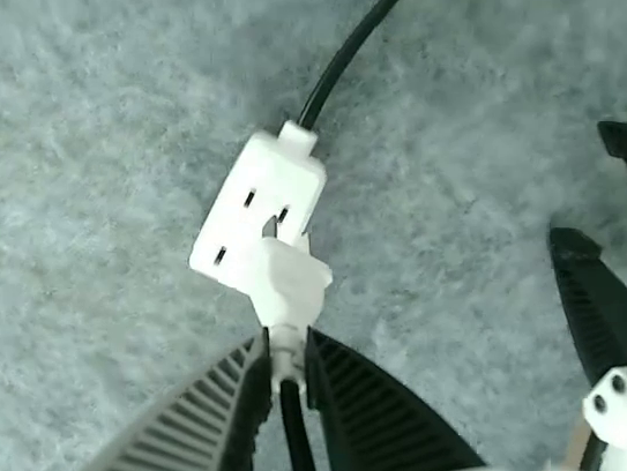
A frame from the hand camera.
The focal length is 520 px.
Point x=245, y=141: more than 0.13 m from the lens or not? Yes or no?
Yes.
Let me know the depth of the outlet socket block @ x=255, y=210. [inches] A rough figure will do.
7
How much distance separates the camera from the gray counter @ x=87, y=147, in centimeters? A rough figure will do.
18
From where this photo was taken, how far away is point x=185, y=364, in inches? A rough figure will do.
8
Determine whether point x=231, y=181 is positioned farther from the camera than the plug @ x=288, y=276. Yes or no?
Yes.
